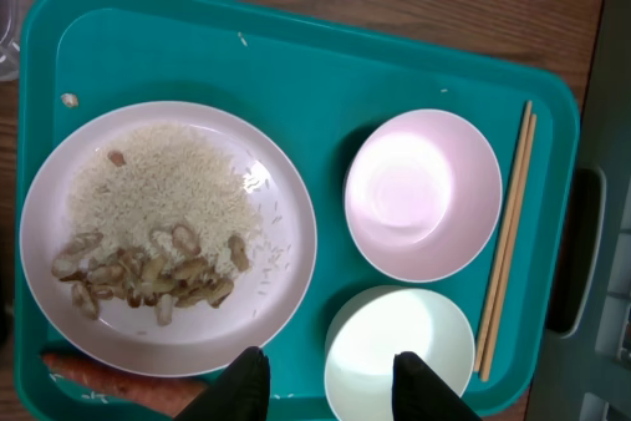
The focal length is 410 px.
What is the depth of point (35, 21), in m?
0.235
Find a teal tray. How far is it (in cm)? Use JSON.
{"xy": [315, 79], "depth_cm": 29.6}
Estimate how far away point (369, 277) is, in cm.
33.1
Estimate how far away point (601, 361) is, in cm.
32.9
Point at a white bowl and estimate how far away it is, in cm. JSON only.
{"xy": [188, 348], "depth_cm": 29.6}
